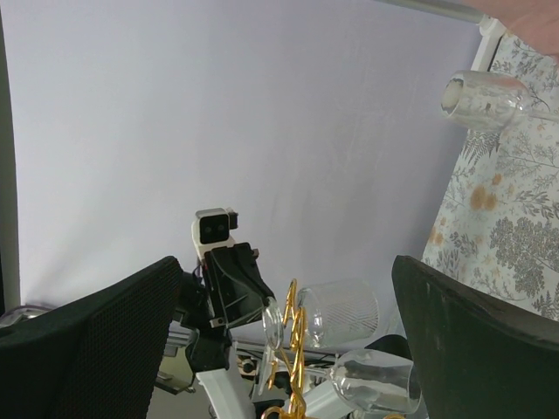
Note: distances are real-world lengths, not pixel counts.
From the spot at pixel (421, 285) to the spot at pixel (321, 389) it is twenty-three inches.
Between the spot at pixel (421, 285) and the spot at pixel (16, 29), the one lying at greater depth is the spot at pixel (16, 29).
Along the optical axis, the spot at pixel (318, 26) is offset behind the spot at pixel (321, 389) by four inches.
